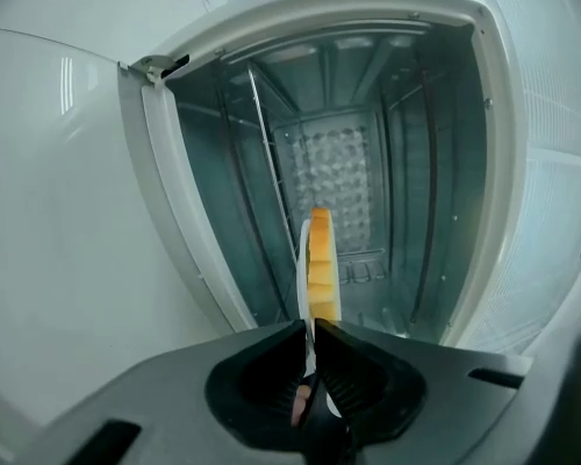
Is point column 167, row 194 more than 20 centimetres from where the picture was taken? -> no
Looking at this photo, what's the depth of point column 241, row 257 in cm? Just the number. -> 19.5
How far off is point column 217, row 272 from whoever took this picture in cm? Just the number. -> 16.2
Looking at this photo, what's the depth of point column 153, row 283 in cm? Just the number. -> 12.5
Report the depth value at point column 163, row 310. Measure in cm. Just the number. -> 12.7
